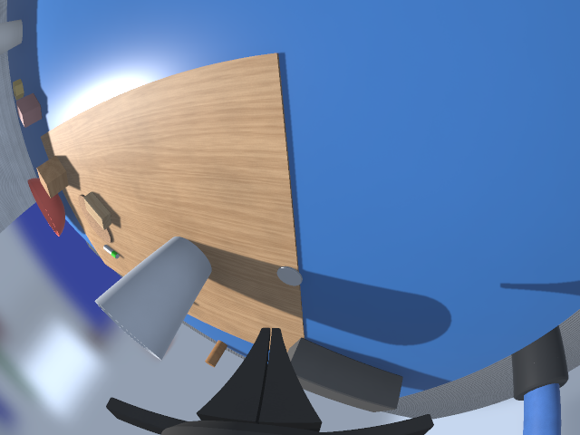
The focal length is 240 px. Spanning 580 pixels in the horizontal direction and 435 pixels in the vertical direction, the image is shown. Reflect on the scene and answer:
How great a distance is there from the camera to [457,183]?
0.324ft

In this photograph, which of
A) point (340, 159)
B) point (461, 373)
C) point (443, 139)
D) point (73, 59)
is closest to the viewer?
point (443, 139)

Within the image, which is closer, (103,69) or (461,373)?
(103,69)

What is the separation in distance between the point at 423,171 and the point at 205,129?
4.90 inches

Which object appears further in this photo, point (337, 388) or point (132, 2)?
point (337, 388)

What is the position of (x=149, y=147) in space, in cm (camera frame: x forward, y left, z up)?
(16.4, 11.0, 5.5)

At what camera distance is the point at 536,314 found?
0.113m

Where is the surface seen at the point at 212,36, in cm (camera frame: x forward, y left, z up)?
(9.9, 4.1, 9.6)

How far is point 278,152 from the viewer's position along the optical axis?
127 millimetres

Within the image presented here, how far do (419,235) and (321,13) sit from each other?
0.123m

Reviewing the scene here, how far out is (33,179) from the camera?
1.094ft

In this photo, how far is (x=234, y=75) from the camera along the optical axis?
0.108m

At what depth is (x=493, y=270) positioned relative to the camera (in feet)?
0.373

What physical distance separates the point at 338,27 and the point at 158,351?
0.775ft

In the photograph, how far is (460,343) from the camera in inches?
6.45

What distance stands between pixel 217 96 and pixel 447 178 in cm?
12.7

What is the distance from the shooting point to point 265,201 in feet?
0.496
